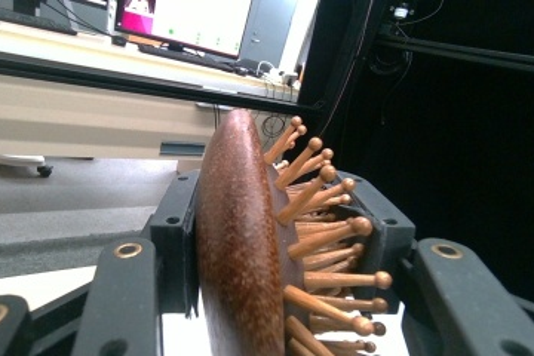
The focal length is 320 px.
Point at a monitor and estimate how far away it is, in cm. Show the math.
Pixel: (200, 25)
Endpoints: (116, 29), (244, 29)
Apparent size = 244 - 116 = 128 px
True size ≈ 61.1 cm
Depth = focal length * true size / apparent size = 320 * 61.1 / 128 = 152.8 cm
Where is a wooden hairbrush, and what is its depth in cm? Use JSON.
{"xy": [289, 238], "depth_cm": 8.8}
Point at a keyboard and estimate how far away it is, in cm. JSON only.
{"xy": [6, 15], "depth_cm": 116.3}
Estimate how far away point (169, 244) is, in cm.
8.0
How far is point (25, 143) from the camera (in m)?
1.152
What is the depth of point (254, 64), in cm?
168.7
